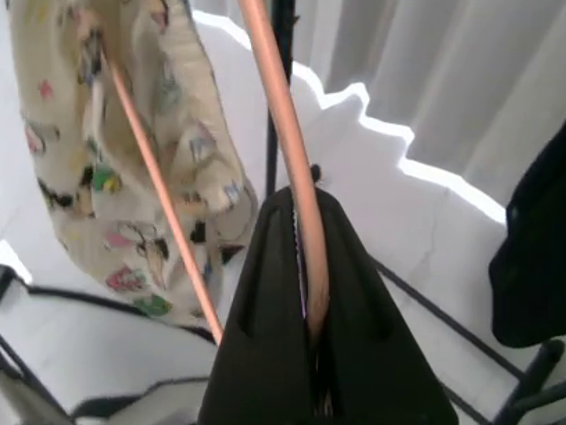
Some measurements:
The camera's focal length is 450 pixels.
lens-to-pixel column 237, row 36 distance: 157 cm
pixel column 21, row 188 → pixel column 486, row 353 length: 127 cm
pixel column 9, row 178 z-depth: 120 cm
less depth (pixel column 21, row 188 vs pixel column 561, row 224): Pixel column 561, row 224
pixel column 357, row 136 depth: 136 cm
closer one (pixel column 307, row 77, pixel column 486, row 353): Pixel column 486, row 353
